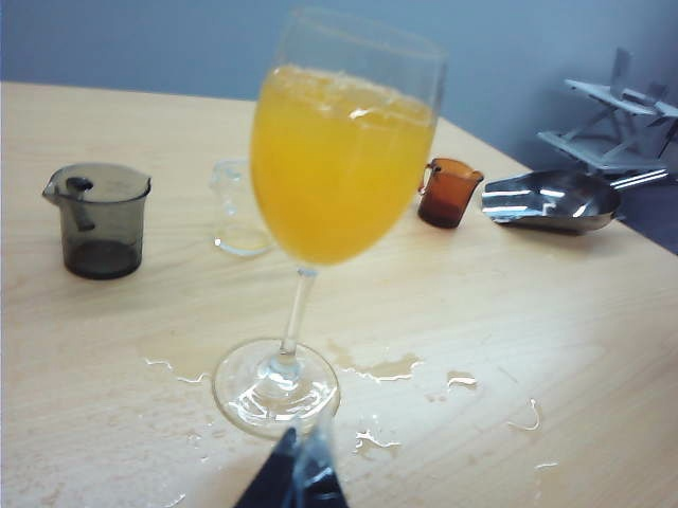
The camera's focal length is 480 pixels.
**What's the z-distance of the point at (610, 41) from the camera?**
around 277.6 cm

**How far is the point at (636, 290) from me, looking through this camera?**
around 52.2 cm

**Which is further off, the point at (122, 158) or the point at (624, 43)?**
the point at (624, 43)

**What's the distance from my viewpoint to the point at (339, 128)?**
around 17.7 cm

**Can you estimate how far the point at (38, 108) is from the point at (626, 359)?**
around 64.2 cm

**What distance separates the point at (38, 108) from the camera?**
around 53.4 cm

**How far from the point at (339, 128) is the point at (122, 158)?**
around 38.5 cm

**Guess how far the point at (626, 359) is from the lens.**
around 40.8 cm

